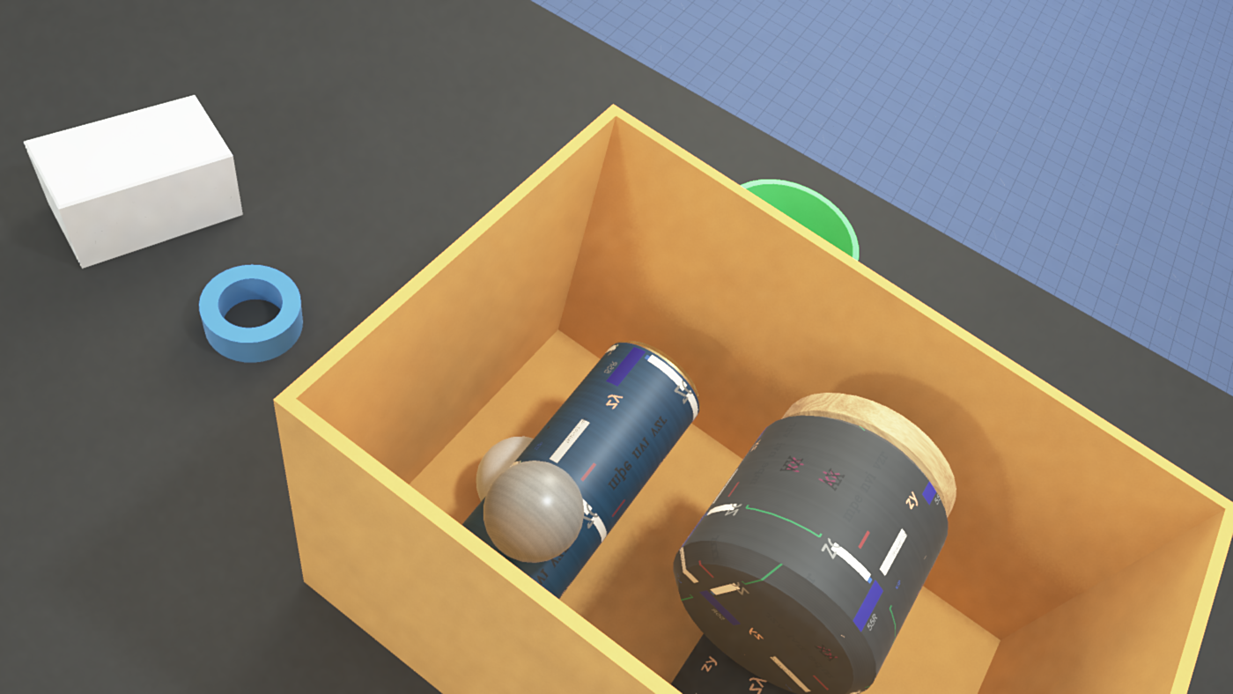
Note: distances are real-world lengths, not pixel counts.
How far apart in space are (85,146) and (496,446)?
26.7cm

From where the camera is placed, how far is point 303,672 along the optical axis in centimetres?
43.9

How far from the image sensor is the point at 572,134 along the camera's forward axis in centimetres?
65.9

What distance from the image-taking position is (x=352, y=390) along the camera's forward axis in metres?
0.361

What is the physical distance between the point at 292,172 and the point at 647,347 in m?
0.273

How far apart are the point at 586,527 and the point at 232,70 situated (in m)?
0.404

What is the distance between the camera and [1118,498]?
405 millimetres

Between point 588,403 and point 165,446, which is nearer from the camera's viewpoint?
point 588,403

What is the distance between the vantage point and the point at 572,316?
54.8cm

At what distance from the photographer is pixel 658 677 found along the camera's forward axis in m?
0.298

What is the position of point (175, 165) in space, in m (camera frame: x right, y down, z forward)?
(-0.231, -0.095, 0.515)

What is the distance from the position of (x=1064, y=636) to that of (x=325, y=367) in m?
0.341

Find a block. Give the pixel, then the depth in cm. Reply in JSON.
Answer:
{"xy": [136, 179], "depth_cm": 50.6}

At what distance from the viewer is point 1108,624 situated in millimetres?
407

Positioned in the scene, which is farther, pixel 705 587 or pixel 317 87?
pixel 317 87

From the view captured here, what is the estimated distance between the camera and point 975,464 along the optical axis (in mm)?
440

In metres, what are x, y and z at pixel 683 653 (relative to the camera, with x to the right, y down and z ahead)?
(0.033, 0.148, 0.475)

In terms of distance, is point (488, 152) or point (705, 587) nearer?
point (705, 587)
